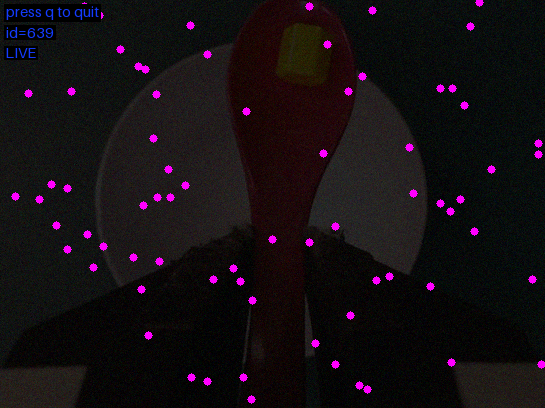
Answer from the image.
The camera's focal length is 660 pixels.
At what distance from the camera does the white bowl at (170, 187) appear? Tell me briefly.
Roughly 35.3 centimeters.

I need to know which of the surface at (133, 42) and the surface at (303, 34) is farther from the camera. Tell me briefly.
The surface at (133, 42), by depth.

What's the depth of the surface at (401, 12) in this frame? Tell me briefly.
The surface at (401, 12) sits about 40.5 centimeters away.

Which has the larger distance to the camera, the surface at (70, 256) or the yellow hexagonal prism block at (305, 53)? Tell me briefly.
The surface at (70, 256), it's more distant.

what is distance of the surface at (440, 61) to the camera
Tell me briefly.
Somewhere near 39.8 centimeters.

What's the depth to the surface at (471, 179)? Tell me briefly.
38.2 centimeters.

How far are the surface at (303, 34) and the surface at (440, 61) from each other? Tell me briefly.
It's about 24.4 centimeters.

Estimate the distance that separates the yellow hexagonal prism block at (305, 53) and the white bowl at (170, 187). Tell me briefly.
roughly 19.1 centimeters

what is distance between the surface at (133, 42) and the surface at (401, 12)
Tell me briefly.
About 16.3 centimeters, straight-line.

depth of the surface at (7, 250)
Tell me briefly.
It's roughly 37.5 centimeters from the lens.

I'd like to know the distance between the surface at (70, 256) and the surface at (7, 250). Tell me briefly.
Somewhere around 3.6 centimeters.

